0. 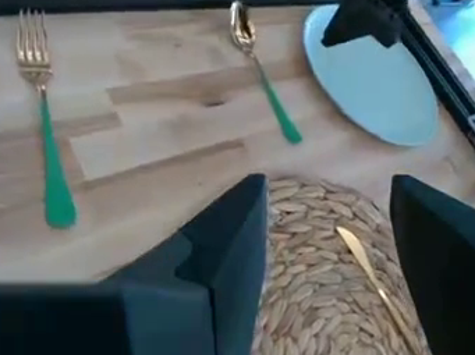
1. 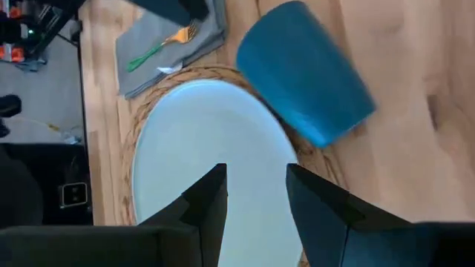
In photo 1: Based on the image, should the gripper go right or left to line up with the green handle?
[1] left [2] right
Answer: 1
